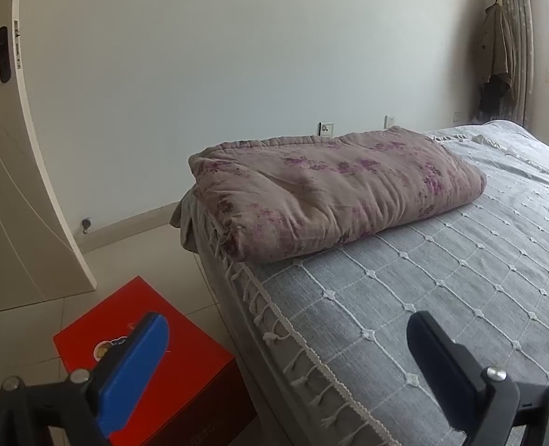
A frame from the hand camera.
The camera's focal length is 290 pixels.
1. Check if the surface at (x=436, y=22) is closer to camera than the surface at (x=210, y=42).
No.
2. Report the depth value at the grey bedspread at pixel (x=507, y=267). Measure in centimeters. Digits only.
34.4
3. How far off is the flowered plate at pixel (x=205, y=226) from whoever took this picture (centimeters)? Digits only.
No flowered plate visible.
